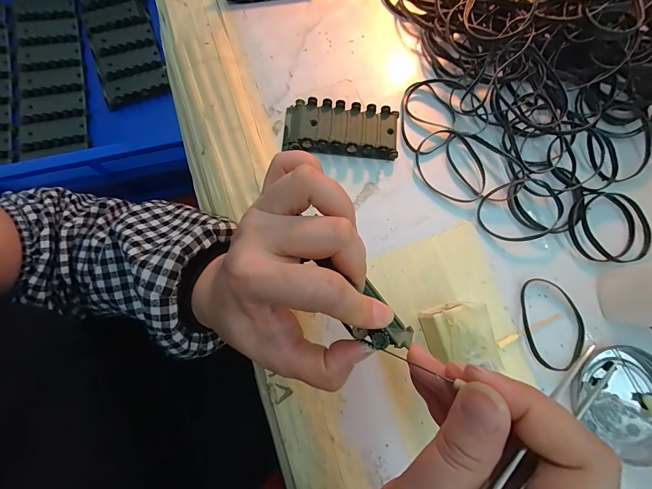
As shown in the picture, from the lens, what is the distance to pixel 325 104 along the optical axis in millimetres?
267

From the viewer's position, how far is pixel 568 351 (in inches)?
9.59

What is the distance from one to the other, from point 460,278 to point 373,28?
0.252 meters

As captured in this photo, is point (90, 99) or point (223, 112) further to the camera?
point (90, 99)

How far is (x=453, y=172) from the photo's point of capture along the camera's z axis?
0.275 meters

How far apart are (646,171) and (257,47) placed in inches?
14.70

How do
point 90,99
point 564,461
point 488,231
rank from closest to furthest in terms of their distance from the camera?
point 564,461
point 488,231
point 90,99

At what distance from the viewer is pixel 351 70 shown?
29.2 cm

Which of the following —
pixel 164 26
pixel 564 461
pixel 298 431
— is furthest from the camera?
pixel 164 26

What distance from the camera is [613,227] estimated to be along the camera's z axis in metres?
0.267

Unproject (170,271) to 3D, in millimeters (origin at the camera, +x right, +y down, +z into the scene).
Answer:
(-93, 16, 186)

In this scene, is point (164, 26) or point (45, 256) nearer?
point (45, 256)

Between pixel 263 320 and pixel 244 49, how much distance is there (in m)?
0.261

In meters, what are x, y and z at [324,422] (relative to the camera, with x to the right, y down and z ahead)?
(-0.001, 0.129, 0.226)

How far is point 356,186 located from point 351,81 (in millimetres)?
105

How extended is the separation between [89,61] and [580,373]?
70.7 centimetres

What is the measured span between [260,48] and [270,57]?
0.038 feet

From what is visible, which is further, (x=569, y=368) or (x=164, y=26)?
(x=164, y=26)

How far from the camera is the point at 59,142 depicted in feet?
1.416

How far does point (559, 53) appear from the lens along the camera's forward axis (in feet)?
0.902

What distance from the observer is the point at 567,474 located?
0.315 ft

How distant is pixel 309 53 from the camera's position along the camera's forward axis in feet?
0.968

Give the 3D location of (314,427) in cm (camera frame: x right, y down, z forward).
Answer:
(-0.8, 13.2, 22.5)
